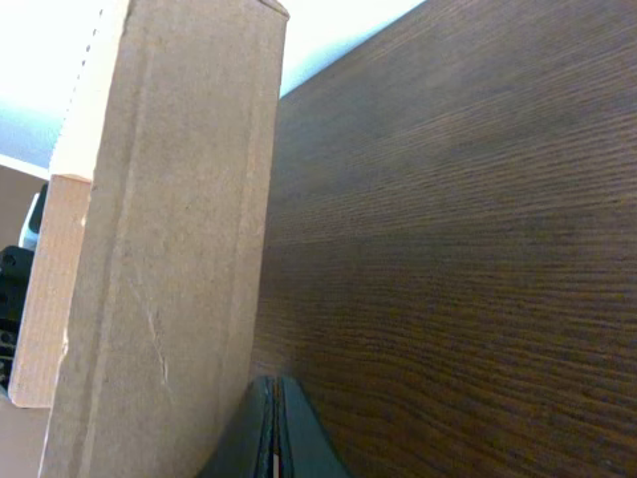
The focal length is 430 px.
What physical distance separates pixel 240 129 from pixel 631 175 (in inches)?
4.95

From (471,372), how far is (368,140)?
150mm

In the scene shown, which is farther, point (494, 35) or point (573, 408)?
point (494, 35)

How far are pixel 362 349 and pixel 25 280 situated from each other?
0.23m

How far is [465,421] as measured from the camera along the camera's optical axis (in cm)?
16.3

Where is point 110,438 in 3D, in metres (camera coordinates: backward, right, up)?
(-0.076, -0.038, -0.037)

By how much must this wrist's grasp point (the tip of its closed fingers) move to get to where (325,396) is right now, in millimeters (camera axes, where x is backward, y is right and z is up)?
(-131, 13, -47)

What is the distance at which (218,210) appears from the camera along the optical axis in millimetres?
98

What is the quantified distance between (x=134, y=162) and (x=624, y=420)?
0.15m

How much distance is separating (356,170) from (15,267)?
23.2cm

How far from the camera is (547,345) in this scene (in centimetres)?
15.0

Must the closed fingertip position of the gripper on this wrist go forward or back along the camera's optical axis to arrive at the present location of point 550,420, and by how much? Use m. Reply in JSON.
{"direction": "forward", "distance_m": 0.048}

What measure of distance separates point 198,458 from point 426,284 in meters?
0.14

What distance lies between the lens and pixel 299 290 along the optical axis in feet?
0.90

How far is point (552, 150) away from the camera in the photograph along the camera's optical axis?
0.17 metres

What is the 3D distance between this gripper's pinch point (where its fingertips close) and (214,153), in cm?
5.7

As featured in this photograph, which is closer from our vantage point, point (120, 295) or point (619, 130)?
point (120, 295)

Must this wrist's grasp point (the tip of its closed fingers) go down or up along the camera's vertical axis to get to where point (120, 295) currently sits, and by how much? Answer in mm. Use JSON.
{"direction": "up", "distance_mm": 23}

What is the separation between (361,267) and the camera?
0.23m

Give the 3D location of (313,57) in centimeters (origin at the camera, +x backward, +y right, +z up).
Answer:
(-33.9, -0.4, 14.3)

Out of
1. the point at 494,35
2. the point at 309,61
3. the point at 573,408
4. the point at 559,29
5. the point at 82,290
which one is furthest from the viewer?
the point at 309,61

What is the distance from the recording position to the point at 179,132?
9.3 centimetres

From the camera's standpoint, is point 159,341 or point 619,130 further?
point 619,130

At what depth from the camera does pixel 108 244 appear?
0.264ft

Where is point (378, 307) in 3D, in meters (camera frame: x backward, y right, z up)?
(-0.215, 0.029, -0.033)

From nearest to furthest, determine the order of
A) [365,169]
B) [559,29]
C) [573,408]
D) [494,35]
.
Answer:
[573,408] < [559,29] < [494,35] < [365,169]

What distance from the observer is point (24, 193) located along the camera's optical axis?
29.28 inches
